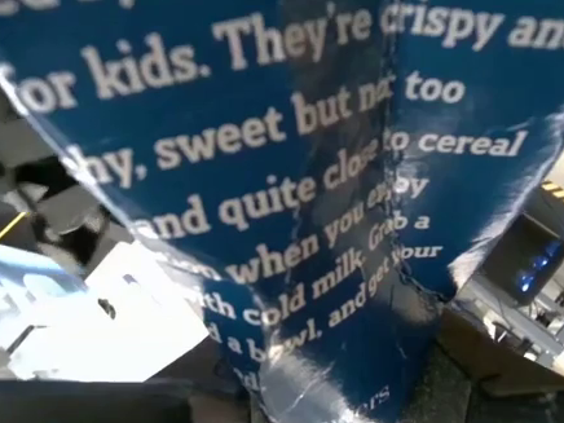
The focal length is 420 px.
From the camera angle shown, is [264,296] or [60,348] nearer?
[264,296]

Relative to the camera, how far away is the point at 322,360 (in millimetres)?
66

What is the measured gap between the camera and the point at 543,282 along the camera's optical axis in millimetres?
2312

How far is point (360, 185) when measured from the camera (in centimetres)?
5.8

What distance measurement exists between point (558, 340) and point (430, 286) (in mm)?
2899

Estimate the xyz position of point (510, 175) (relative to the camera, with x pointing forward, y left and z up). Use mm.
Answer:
(59, -33, 5)

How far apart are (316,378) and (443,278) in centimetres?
2.8

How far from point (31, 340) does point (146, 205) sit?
313.9 centimetres

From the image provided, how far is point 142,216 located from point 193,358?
0.088 feet

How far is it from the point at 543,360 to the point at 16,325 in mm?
3228

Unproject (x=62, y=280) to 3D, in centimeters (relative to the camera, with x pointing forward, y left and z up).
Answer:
(308.1, 161.4, -50.5)

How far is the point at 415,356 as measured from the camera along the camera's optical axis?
0.073m

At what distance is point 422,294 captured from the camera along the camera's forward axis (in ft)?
0.245

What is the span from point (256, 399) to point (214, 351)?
1.1 cm

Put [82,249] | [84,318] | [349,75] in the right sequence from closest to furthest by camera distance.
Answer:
1. [349,75]
2. [82,249]
3. [84,318]

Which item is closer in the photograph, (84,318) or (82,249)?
(82,249)

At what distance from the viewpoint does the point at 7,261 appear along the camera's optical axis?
9.307ft

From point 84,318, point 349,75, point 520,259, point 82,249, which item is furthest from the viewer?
point 84,318

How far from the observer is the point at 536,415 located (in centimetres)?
4.4

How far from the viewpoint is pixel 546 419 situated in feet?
0.141

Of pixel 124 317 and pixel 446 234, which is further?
pixel 124 317

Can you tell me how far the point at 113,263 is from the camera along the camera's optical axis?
3.602 meters

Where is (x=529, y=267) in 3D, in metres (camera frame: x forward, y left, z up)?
(2.295, -1.385, -0.311)
